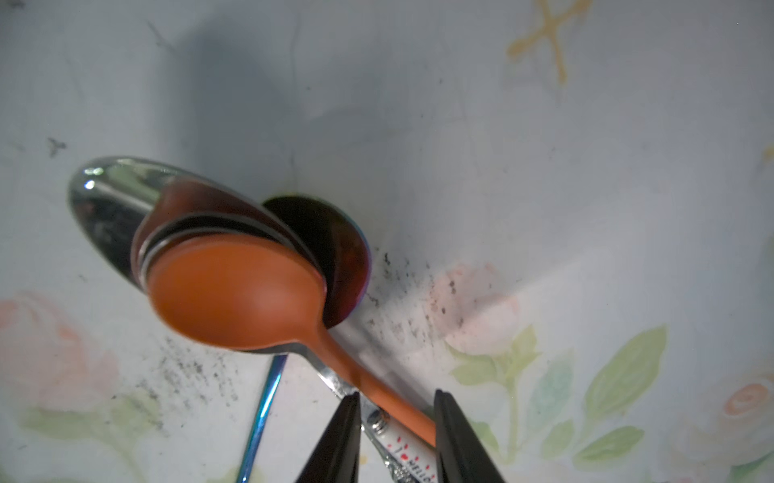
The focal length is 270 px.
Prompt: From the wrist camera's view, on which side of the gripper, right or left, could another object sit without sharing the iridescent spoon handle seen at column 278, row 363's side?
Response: Right.

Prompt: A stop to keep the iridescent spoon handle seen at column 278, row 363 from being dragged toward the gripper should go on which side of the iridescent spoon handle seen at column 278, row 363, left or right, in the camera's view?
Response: Right.

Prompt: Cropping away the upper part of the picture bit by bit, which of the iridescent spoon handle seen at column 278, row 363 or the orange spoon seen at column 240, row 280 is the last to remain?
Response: The iridescent spoon handle.

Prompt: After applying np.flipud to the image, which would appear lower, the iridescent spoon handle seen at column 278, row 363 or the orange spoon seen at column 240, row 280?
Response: The orange spoon.

